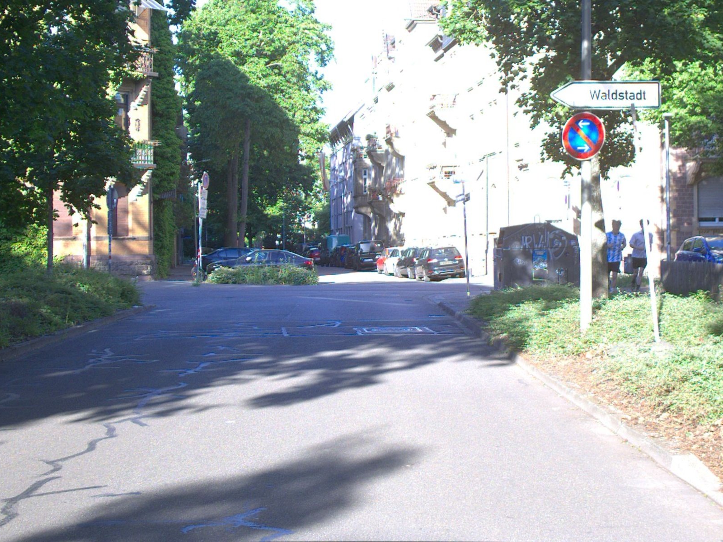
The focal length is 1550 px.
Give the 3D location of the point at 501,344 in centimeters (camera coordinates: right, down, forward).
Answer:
(213, 111, 2349)

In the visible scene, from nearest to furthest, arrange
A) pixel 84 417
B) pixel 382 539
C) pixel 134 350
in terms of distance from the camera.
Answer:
pixel 382 539 → pixel 84 417 → pixel 134 350

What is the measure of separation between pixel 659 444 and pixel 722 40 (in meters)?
11.6

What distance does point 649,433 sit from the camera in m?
12.1

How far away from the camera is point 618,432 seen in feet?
42.6

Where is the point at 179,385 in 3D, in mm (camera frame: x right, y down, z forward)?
(-2000, 1245, 17000)

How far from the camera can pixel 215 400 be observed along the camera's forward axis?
1531cm

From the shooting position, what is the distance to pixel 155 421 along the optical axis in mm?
13725

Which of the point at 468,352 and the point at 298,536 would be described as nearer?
the point at 298,536

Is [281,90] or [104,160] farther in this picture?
[281,90]

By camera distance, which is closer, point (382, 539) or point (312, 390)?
point (382, 539)

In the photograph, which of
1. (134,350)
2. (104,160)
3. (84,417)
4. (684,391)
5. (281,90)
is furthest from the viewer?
(281,90)

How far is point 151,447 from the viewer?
1177cm

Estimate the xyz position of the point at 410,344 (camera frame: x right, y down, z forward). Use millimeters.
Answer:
(755, 1127, 23840)

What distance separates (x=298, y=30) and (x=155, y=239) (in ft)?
77.1

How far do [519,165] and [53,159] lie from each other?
35.0 metres

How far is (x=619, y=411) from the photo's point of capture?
1358 centimetres

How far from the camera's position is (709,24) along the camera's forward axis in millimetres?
21347

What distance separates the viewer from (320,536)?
328 inches

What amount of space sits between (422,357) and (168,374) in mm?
4030

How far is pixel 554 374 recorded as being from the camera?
17.7m

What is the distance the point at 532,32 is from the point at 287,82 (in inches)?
2279

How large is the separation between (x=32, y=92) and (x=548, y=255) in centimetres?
1336
